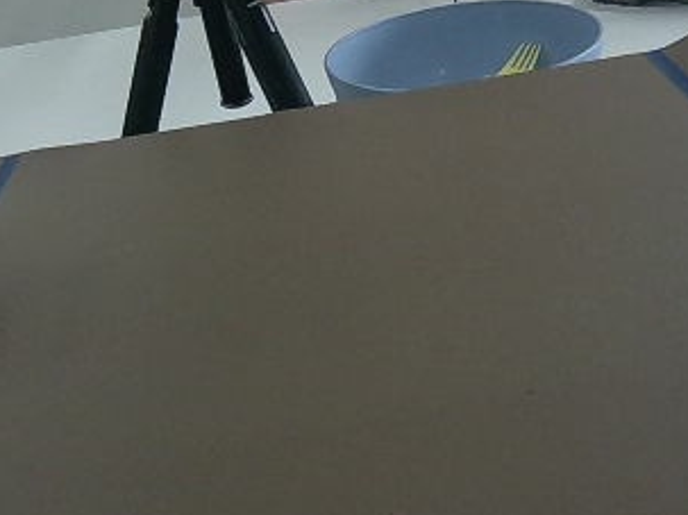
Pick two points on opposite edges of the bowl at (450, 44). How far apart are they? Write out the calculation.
Physical span ≈ 19.6 cm
Edges: (325, 65), (596, 20)
Apparent span = √((596 - 325)² + (65 - 20)²) = 275 px
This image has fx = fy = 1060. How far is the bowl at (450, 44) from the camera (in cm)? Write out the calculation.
Distance from the camera = focal length · physical span / apparent span = 1060 · 19.6 / 275 = 75.5 cm
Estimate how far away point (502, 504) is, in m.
0.318
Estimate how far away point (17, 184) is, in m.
0.611
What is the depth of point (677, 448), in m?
0.329
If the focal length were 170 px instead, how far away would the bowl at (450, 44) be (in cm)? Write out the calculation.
Distance from the camera = focal length · physical span / apparent span = 170 · 19.6 / 275 = 12.1 cm
